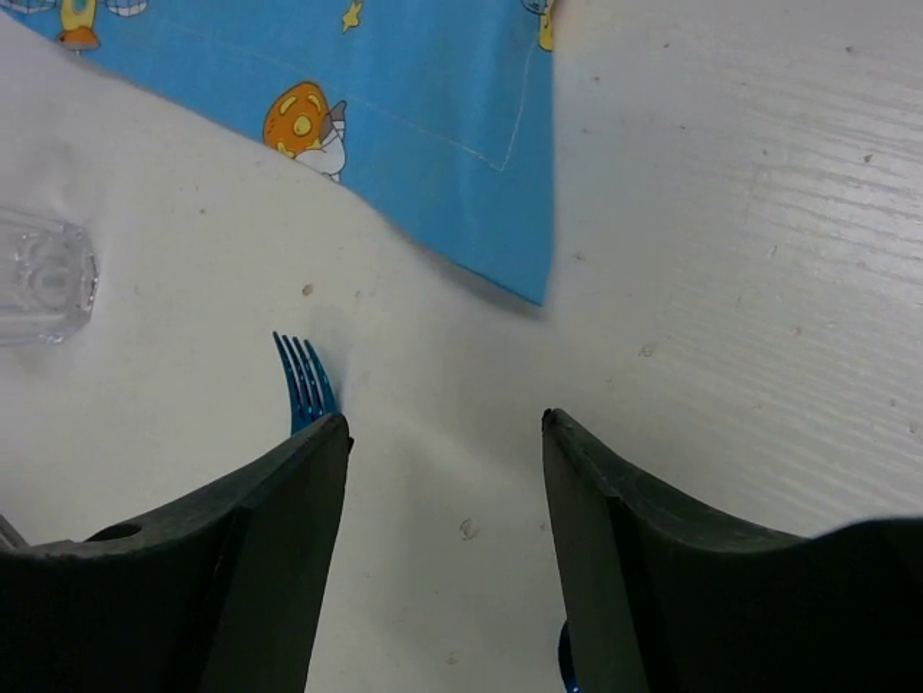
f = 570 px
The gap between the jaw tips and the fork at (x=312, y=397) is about 3.3 inches.
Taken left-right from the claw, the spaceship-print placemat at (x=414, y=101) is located 0.4 inches to the left.
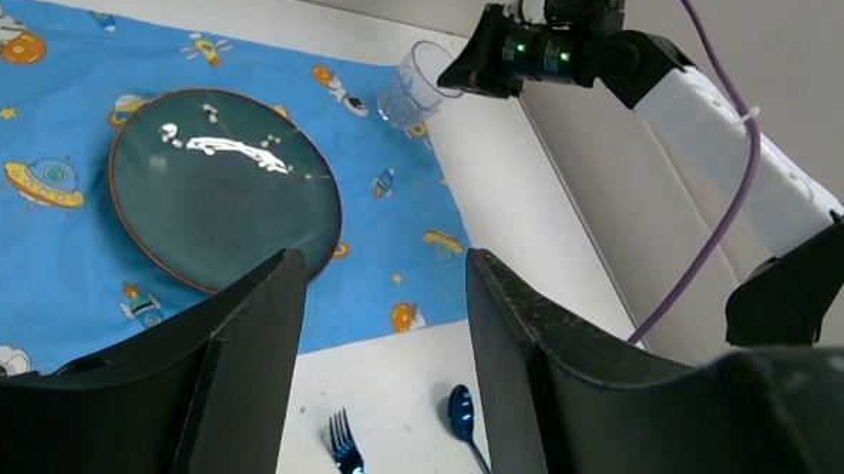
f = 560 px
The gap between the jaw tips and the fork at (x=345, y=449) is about 14.8 inches.
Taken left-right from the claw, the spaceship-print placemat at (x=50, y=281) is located 9.7 inches to the left.
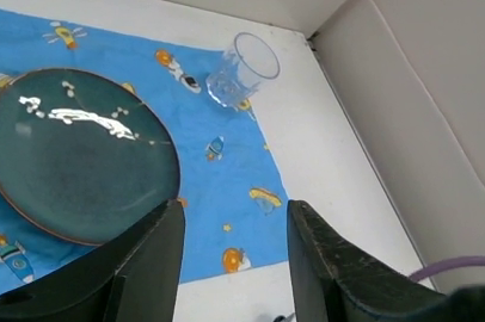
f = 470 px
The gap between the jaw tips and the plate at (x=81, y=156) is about 15.8 inches.
